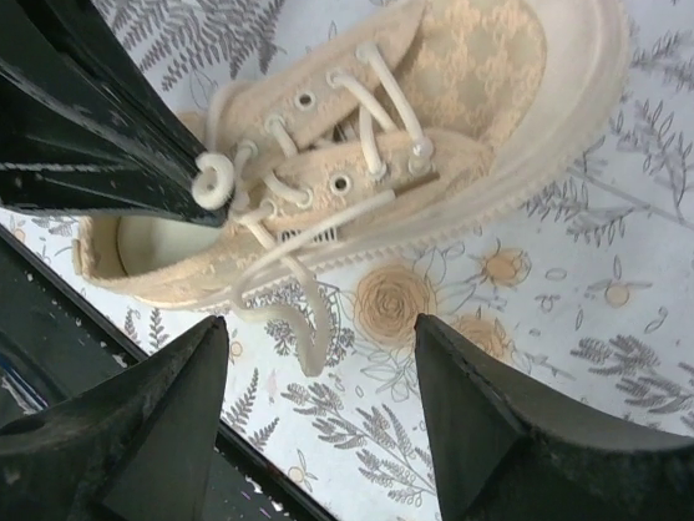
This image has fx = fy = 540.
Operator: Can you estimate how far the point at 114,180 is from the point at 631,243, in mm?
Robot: 210 millimetres
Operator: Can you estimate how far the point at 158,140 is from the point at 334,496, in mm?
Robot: 197 millimetres
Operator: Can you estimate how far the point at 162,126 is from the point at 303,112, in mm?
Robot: 59 millimetres
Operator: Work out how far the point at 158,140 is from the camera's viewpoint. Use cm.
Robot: 17.7 centimetres
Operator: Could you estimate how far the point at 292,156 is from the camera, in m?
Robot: 0.214 metres
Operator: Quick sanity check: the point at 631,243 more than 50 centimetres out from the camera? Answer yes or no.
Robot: no
